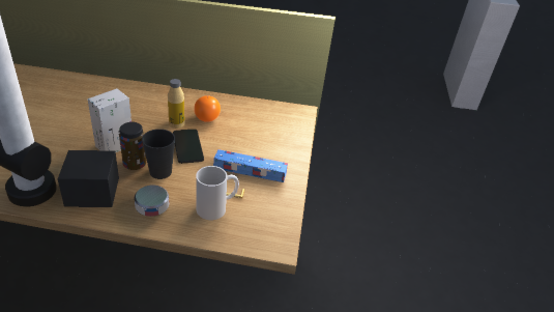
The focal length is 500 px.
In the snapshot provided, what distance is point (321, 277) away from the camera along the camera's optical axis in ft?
7.238

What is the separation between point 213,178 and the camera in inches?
48.70

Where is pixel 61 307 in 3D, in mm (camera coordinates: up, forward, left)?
(-608, 1941, 868)

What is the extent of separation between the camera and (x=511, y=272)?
92.46 inches

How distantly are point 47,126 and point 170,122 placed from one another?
0.369 metres

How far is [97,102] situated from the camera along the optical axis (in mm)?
1301

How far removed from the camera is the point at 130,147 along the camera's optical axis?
128.9cm

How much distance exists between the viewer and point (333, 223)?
97.50 inches

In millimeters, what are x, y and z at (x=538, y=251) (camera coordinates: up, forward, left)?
(-452, 2471, -1230)

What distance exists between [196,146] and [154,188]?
9.21 inches

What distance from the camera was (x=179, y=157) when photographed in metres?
1.394

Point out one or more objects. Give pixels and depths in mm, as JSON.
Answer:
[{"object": "box", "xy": [109, 118], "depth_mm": 1317}, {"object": "mug", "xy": [212, 195], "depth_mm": 1176}, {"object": "phone", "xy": [187, 146], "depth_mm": 1435}]

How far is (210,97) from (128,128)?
320 millimetres

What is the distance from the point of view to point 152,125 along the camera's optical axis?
59.56 inches
